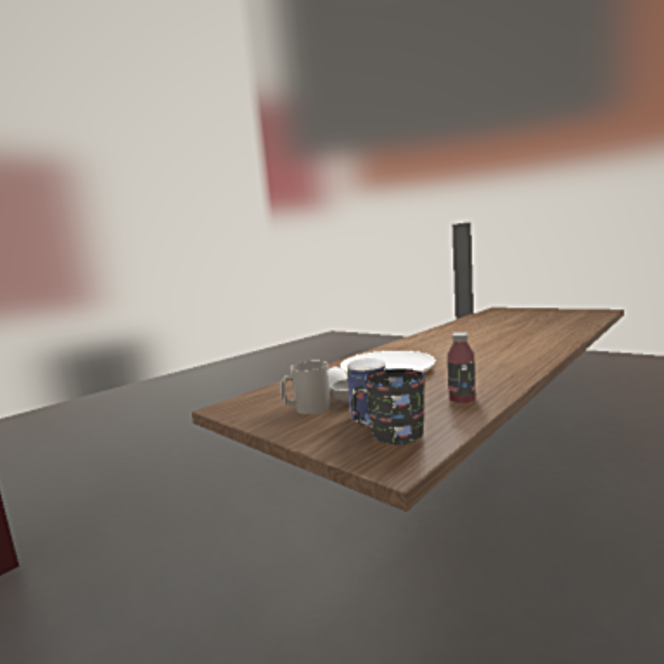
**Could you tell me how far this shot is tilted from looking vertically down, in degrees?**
80 degrees

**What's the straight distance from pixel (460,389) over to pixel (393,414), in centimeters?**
22.7 centimetres

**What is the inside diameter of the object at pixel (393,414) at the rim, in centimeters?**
9.7 centimetres

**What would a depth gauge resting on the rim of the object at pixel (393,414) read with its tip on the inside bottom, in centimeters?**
10.1 centimetres

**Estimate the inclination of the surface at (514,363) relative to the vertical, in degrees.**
90 degrees

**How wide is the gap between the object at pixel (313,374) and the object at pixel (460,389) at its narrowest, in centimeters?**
24.7 centimetres

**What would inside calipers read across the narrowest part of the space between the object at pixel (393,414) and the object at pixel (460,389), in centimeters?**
13.3 centimetres

